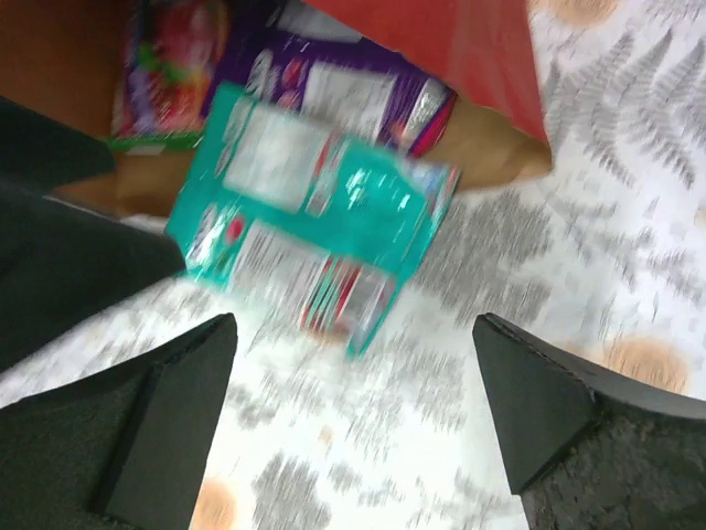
In the real world, how wide is the teal packet at (x=310, y=221)? 122 millimetres
Please, the length of the teal packet at (x=310, y=221)? 171 millimetres
How far from the floral table cover at (x=587, y=254) is the teal packet at (x=310, y=221)? 169 millimetres
how far away is the floral table cover at (x=587, y=254) from the camera in this shot 253 millimetres
